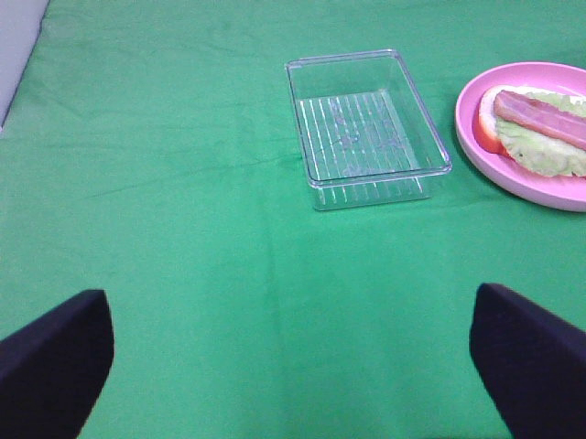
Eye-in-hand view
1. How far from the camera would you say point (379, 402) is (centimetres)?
Looks like 33.5 centimetres.
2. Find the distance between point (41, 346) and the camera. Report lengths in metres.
Close to 0.089 metres.
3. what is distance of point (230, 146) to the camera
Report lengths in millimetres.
Roughly 505 millimetres from the viewpoint.
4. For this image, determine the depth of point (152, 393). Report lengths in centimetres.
It's about 34.4 centimetres away.
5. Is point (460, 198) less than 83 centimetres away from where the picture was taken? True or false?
true
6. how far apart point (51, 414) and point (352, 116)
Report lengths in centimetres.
~47.6 centimetres
